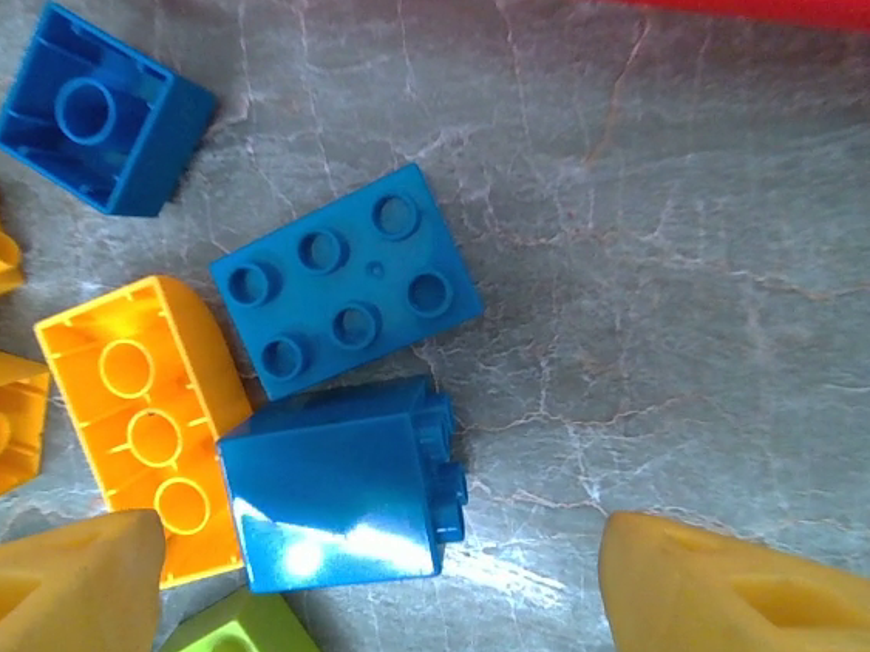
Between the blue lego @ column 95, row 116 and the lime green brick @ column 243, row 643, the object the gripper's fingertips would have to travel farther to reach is the blue lego.
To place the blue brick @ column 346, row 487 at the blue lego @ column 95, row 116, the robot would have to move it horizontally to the left in the image.
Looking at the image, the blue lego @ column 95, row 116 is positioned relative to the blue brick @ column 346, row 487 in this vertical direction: up.
